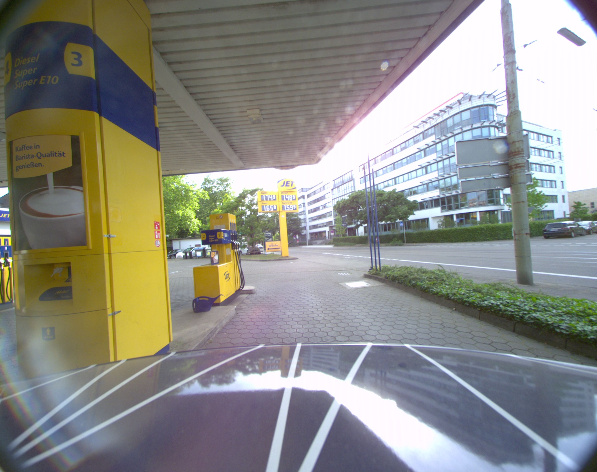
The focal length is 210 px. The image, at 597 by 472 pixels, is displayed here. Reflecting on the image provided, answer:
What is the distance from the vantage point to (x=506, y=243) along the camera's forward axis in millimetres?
21459

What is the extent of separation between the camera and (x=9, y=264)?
1723mm

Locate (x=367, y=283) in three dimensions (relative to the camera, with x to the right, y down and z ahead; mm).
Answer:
(2524, 1671, 7799)

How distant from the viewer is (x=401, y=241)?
30449 mm

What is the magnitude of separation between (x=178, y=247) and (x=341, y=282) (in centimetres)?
3515

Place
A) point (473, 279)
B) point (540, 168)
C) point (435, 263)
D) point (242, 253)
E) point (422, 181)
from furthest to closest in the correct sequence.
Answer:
point (540, 168) → point (422, 181) → point (242, 253) → point (435, 263) → point (473, 279)

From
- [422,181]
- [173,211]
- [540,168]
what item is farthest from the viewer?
[540,168]

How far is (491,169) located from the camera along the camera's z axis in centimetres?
622

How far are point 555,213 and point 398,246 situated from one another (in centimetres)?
4378

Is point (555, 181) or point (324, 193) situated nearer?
point (555, 181)

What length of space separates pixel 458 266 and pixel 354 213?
2517cm

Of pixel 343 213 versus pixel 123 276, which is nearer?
pixel 123 276

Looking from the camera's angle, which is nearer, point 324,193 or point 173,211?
point 173,211

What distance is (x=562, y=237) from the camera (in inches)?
877

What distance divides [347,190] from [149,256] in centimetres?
5972

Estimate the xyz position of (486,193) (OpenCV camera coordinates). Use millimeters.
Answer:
(5554, -1320, 6230)

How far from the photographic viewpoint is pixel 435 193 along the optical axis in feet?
118

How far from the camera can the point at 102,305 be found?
6.32ft

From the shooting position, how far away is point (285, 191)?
821 inches

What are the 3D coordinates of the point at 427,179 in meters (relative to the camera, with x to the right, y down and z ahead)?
(22.69, -10.34, 37.20)

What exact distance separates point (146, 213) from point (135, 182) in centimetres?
36

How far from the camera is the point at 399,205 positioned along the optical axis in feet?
99.7

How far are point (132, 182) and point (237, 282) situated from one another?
4060 millimetres
